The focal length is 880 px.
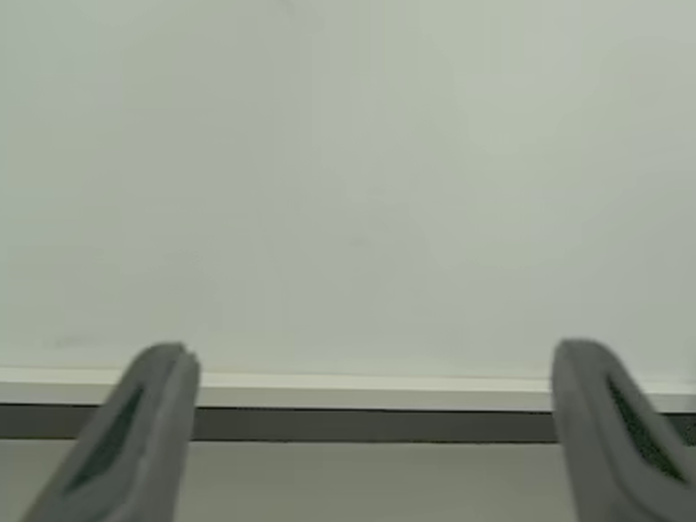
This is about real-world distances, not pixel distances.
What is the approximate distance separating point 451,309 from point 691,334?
211 millimetres

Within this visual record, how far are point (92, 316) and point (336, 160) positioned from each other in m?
0.208

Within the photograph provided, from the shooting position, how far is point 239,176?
0.577 metres

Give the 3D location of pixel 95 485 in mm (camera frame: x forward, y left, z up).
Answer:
(82, 24, -21)

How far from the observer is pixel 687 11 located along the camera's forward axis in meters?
0.551

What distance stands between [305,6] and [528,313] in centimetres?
29.7

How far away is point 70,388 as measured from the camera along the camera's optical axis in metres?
0.648

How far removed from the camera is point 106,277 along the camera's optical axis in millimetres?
608

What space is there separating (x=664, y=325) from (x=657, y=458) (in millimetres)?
658

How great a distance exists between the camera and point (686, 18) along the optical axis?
0.554 m

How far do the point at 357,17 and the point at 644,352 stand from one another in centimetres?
37.7

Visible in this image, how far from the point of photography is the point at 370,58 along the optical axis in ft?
1.777

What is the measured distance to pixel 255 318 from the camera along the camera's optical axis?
2.121 ft

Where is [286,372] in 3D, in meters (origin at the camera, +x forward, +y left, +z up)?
(0.681, 0.048, -0.086)

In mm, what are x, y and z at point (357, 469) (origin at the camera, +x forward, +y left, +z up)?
(710, -8, -169)

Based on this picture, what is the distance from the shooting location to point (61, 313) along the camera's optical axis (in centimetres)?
61.9

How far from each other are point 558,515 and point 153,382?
0.659m

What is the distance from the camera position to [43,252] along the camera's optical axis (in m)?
0.589
